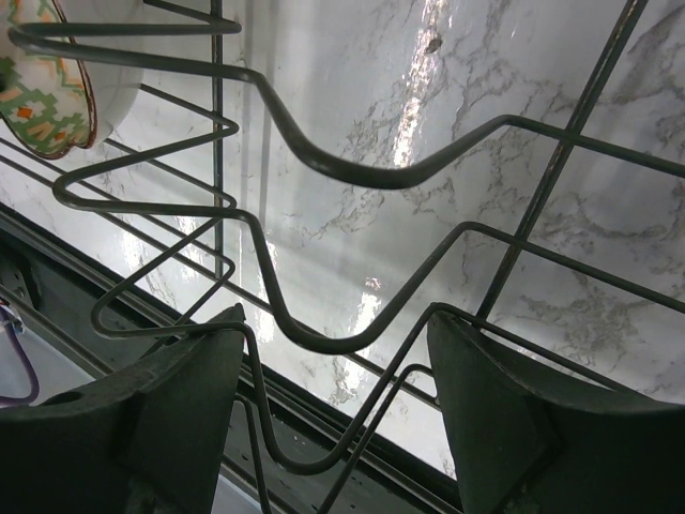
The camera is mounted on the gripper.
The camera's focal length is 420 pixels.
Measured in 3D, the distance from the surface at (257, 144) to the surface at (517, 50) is 0.10 m.
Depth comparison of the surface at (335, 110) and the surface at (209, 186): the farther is the surface at (209, 186).
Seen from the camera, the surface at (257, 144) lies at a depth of 0.17 m.
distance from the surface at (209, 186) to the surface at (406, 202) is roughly 0.10 m
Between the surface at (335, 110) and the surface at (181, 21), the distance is 0.08 m.
